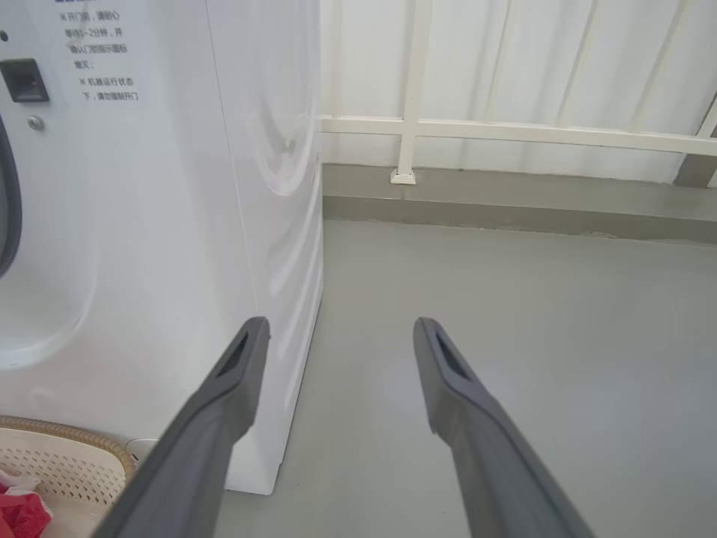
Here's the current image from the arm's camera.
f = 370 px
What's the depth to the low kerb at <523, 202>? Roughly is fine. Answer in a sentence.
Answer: From the lens, the low kerb at <523, 202> is about 109cm away.
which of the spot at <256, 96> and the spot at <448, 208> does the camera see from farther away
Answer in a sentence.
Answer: Comparing how far the spot at <256, 96> and the spot at <448, 208> are from the camera, the farther is the spot at <448, 208>.
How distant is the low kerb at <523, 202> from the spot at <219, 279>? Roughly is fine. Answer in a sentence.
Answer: Going straight from the spot at <219, 279> to the low kerb at <523, 202> covers 104cm.
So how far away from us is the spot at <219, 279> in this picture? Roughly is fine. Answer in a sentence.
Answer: In this image, the depth of the spot at <219, 279> is roughly 24cm.
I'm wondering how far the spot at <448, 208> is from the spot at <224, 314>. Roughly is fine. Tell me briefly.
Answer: Straight-line distance, the spot at <224, 314> to the spot at <448, 208>: 92cm.
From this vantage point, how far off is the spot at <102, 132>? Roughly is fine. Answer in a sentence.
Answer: Seen from the camera, the spot at <102, 132> lies at a depth of 19cm.
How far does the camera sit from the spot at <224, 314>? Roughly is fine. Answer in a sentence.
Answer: The z-distance from the camera to the spot at <224, 314> is 26cm.
